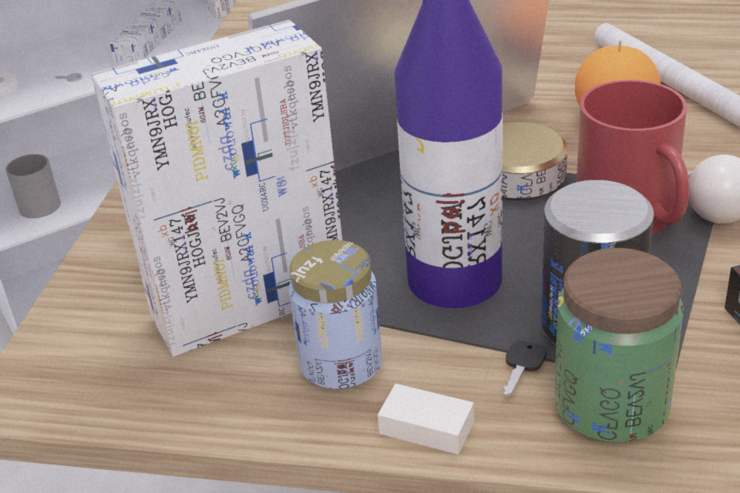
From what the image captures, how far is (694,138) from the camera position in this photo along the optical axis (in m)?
1.019

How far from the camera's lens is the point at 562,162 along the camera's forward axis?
0.945 metres

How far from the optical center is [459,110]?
2.412 ft

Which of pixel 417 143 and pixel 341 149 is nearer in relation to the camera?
pixel 417 143

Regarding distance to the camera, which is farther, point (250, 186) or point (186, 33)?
point (186, 33)

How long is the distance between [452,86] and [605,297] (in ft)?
0.582

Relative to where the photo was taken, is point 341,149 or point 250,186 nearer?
point 250,186

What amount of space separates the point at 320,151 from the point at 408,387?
0.595 feet

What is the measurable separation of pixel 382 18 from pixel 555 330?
0.314 m

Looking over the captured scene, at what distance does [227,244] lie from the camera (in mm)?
785

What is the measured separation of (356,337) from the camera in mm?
747

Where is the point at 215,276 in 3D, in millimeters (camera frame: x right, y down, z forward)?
(-114, 22, 794)

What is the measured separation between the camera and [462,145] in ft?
2.467

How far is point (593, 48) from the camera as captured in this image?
118.4cm

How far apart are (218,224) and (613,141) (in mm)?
316

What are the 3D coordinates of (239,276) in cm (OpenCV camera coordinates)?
(-9.8, 2.2, 80.4)

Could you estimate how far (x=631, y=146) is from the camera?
845 mm
